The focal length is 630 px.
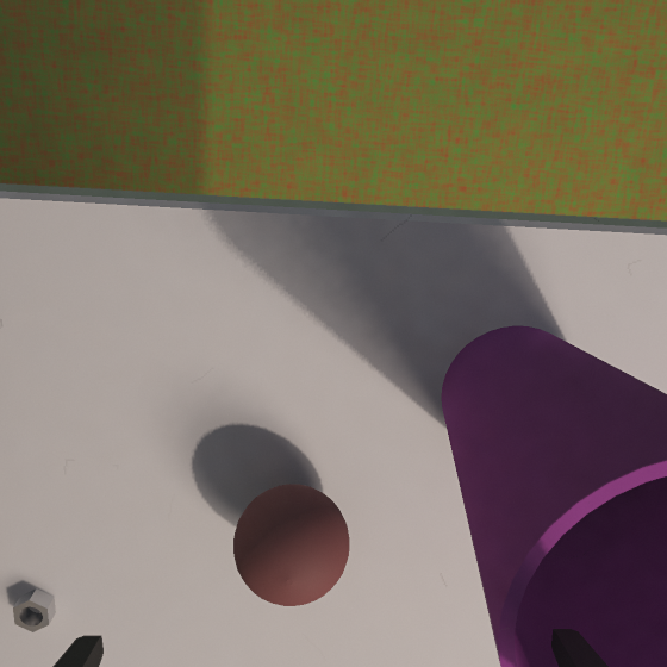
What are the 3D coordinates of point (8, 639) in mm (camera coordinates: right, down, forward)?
(-128, 121, 250)

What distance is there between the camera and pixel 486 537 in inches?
5.28

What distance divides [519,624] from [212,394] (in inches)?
4.86

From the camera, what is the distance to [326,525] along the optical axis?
206 mm

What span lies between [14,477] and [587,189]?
3.246ft

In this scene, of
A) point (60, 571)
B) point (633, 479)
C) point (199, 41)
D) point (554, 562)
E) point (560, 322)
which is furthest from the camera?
point (199, 41)

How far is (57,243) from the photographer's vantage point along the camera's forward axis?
20.5cm

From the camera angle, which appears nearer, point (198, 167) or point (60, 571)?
point (60, 571)

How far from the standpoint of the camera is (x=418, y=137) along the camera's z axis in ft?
3.242

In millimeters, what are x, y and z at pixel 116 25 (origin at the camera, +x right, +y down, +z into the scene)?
(-319, -452, 930)

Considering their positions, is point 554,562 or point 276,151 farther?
point 276,151

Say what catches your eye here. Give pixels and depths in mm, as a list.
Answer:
- nut (32,617): 244 mm
- ball (291,544): 199 mm
- cup (542,477): 124 mm

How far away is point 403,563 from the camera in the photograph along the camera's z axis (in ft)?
0.804

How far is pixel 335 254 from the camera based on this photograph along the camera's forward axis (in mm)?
209

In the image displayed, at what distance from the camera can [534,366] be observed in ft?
0.562

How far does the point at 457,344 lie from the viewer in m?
0.219

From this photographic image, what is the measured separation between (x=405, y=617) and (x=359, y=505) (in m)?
0.055

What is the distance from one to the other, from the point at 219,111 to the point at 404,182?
1.005 feet
